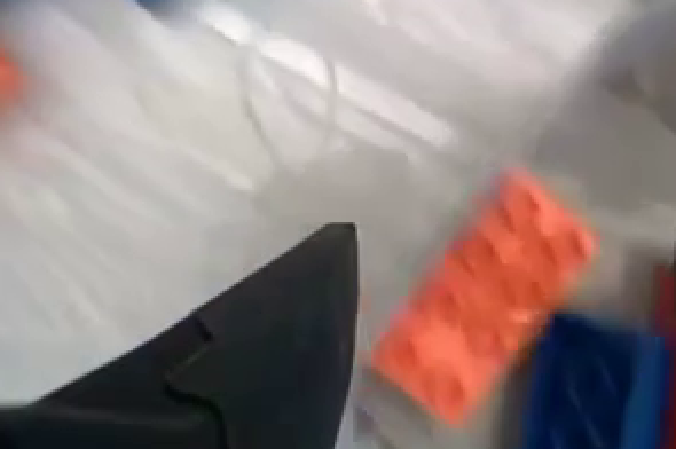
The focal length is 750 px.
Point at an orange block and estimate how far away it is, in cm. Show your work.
Pixel: (486, 296)
Endpoints: (410, 396), (560, 202)
Span in pixels = √((560 − 410)² + (396 − 202)²) = 245 px
Physical span ≈ 6.2 cm
Depth = focal length × physical span / span in pixels = 750 × 6.2 / 245 = 19.0 cm
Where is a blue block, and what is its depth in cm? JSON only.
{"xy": [585, 411], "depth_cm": 19.1}
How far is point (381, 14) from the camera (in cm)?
22.5
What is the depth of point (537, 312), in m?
0.192
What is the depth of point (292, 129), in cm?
22.0
